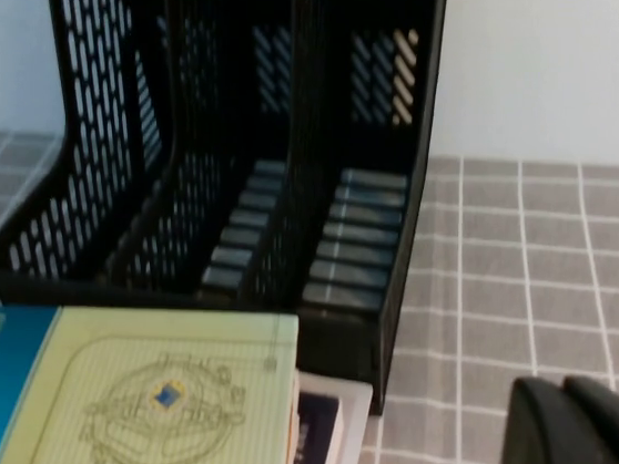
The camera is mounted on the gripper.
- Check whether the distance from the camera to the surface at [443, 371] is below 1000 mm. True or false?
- true
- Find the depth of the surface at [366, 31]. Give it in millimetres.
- roughly 510 mm
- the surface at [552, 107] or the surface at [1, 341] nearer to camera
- the surface at [1, 341]
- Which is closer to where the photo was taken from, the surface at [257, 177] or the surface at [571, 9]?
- the surface at [571, 9]
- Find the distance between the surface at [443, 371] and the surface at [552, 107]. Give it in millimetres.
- roughly 252 mm
